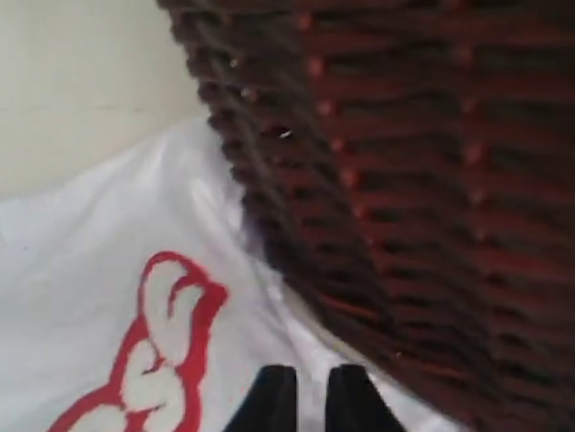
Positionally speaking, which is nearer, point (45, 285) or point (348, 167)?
point (348, 167)

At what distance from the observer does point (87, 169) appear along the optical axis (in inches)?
18.11

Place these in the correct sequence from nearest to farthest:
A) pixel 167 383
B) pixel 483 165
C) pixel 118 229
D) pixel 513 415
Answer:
pixel 483 165
pixel 513 415
pixel 167 383
pixel 118 229

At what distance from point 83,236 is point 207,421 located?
169 mm

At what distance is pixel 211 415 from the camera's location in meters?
0.289

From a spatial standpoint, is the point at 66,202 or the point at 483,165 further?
the point at 66,202

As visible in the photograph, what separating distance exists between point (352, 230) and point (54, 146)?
330mm

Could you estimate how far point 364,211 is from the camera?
0.210 meters

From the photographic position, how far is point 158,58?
540 mm

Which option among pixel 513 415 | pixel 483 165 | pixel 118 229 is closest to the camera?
pixel 483 165

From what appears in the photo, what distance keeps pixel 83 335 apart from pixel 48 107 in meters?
0.253

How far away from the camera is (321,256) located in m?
0.265

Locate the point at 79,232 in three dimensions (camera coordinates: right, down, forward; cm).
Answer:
(-12.7, 1.0, 41.3)

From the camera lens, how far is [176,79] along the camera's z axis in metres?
0.511

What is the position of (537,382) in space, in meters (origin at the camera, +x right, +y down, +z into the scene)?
(0.075, 0.050, 0.197)

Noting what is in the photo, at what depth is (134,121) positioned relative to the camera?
0.487 m

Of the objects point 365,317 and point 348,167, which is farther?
point 365,317

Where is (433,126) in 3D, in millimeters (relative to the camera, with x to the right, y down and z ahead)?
(36, -22, 165)

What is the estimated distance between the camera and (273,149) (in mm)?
241

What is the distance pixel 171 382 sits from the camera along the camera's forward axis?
30.5 centimetres

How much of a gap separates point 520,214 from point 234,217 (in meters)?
0.227

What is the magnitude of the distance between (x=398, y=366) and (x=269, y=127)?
0.109 meters

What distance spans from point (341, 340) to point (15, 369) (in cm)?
17.0
